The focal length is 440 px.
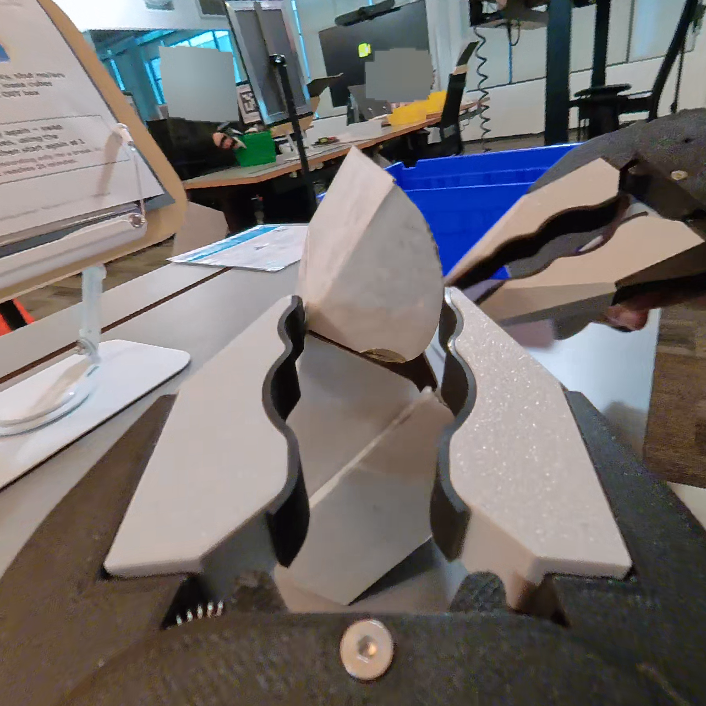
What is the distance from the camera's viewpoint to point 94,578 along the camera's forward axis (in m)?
0.06

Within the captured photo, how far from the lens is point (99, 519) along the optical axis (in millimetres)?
71

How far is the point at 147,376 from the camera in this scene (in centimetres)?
42.9

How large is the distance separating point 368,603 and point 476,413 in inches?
5.83

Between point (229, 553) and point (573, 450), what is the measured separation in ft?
0.20

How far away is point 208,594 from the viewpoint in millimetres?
65

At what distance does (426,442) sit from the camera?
14.6 centimetres

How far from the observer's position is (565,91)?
1468 millimetres

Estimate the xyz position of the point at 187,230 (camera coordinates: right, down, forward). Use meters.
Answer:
(-1.007, -0.758, 2.783)

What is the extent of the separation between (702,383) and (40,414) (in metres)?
1.62

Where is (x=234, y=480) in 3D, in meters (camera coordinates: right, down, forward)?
(-0.020, 0.021, 0.076)

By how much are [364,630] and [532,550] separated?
0.090 feet

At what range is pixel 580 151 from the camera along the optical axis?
21.3 cm

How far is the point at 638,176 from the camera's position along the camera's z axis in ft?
0.66

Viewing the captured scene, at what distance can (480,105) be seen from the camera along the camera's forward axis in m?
4.66

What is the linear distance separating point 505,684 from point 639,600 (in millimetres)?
24

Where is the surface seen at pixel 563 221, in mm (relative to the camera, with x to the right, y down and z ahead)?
(100, -62, 204)

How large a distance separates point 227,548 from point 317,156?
294.0cm
